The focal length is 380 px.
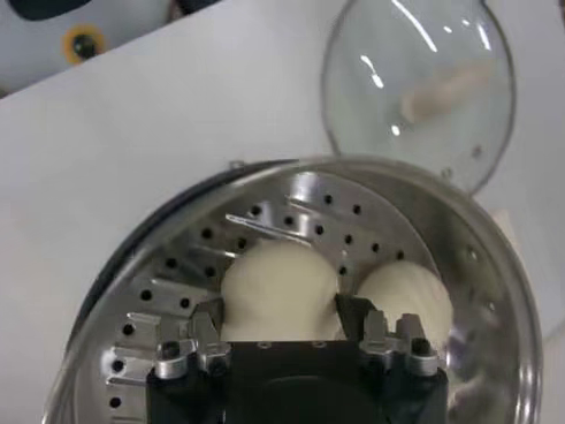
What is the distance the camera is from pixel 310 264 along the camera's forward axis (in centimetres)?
24.0

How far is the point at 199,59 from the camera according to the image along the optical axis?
0.38m

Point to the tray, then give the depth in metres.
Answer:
(172, 278), 0.235 metres

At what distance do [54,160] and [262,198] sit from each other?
21.5cm

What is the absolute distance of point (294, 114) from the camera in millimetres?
417

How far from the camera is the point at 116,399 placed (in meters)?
0.23

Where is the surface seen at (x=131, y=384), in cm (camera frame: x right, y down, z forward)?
(-9.5, 10.9, 23.2)

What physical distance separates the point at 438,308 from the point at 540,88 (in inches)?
17.83

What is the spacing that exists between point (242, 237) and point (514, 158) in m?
0.46

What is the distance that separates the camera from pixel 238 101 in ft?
1.29

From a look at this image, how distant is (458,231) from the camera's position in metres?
0.25

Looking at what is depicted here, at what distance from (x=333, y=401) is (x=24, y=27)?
35.94 inches

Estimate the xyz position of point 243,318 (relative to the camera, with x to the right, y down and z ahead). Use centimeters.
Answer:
(-2.4, 6.5, 23.0)

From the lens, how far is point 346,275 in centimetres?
28.2

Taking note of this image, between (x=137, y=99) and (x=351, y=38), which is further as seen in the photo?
(x=351, y=38)

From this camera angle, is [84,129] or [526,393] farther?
[84,129]

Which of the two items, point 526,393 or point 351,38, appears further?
point 351,38

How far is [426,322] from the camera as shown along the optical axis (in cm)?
25.9
